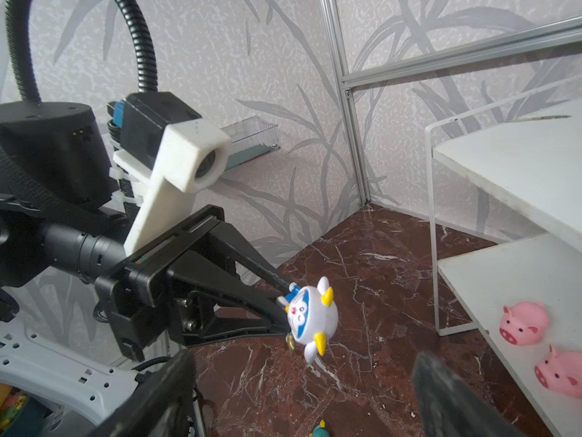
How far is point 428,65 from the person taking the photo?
521mm

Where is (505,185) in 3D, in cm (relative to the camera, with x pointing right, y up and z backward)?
(16.8, 2.4, -18.6)

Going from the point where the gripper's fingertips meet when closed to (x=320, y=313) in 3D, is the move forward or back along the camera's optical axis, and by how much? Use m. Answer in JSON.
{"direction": "forward", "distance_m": 0.038}

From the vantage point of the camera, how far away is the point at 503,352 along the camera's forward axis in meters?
0.246

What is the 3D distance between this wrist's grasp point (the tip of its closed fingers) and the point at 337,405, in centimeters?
40.4

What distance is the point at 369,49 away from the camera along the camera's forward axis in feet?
2.148

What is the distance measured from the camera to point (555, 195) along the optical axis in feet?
0.526

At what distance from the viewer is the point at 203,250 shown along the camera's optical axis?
176 millimetres

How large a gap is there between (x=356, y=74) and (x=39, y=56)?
0.697 meters

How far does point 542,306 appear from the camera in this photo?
247 millimetres

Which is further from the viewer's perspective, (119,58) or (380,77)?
(380,77)

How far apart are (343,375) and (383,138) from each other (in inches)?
24.39

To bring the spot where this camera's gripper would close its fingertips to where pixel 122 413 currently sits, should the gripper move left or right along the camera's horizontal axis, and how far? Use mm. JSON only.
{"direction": "left", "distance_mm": 47}

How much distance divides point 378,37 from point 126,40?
1.894 ft

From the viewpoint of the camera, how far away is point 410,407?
371mm

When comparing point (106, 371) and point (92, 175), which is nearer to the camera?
point (92, 175)

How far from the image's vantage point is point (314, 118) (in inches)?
30.45

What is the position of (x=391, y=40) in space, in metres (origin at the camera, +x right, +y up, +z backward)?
(0.248, 0.408, -0.595)

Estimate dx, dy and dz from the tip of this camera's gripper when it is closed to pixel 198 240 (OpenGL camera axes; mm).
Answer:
(-65, 37, -75)

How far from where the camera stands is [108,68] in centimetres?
52.3

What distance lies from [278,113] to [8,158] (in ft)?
2.078

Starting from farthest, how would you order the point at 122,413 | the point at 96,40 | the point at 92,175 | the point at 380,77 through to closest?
the point at 380,77 → the point at 96,40 → the point at 92,175 → the point at 122,413

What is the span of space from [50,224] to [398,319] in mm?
535

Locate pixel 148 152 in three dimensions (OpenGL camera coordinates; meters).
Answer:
(-0.072, 0.032, -0.129)

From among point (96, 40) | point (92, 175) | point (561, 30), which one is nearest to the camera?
point (92, 175)

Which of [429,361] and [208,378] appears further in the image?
[208,378]

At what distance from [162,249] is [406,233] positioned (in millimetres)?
675
